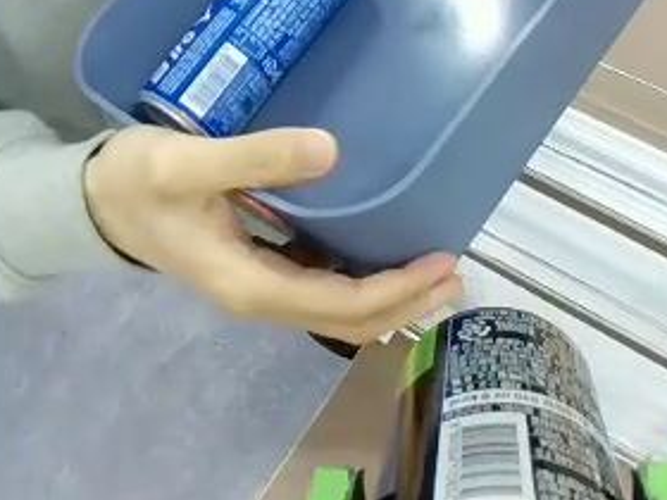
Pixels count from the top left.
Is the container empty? No, there's a can in it.
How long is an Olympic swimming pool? An Olympic swimming pool is 50 metres long.
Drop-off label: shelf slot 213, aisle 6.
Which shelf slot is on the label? The label says shelf slot 213.
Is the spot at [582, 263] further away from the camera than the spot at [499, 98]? yes
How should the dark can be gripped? Hold it around its sides with gentle, even pressure so that it doesn't dent or slip.
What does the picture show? A hand holds a blue-grey plastic container with a blue can inside, while a dark can with a barcode is near the green-tipped gripper.
